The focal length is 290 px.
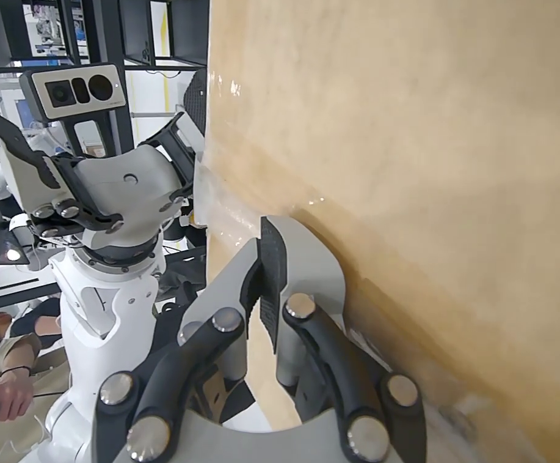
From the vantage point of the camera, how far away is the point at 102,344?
0.957 feet

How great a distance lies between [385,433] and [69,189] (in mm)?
169

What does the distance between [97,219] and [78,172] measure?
0.096 ft

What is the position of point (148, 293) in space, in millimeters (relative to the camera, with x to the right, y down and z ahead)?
(-134, 63, 298)

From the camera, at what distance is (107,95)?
0.21 meters

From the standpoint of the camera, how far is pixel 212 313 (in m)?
0.09

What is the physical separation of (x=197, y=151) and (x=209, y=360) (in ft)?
0.47

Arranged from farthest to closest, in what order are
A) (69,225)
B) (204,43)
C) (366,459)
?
(204,43) → (69,225) → (366,459)

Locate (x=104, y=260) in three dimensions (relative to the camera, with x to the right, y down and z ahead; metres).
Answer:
(-0.137, 0.024, 0.226)

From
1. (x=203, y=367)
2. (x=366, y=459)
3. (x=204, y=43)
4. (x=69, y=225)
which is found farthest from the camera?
(x=204, y=43)

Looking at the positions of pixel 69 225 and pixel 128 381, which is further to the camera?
pixel 69 225

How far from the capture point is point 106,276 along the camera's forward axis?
9.64 inches

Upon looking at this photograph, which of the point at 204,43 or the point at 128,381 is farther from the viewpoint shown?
the point at 204,43

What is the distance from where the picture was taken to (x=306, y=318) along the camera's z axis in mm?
81

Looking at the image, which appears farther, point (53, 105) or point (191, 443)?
point (53, 105)

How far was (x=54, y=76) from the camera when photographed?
189 millimetres

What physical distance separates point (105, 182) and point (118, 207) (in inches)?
0.63

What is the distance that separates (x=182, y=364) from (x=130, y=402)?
1.3 centimetres

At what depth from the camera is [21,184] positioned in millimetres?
123

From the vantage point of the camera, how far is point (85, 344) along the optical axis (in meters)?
0.29

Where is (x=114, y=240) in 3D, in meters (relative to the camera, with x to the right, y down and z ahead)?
(-0.110, 0.006, 0.193)

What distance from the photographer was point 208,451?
0.189ft
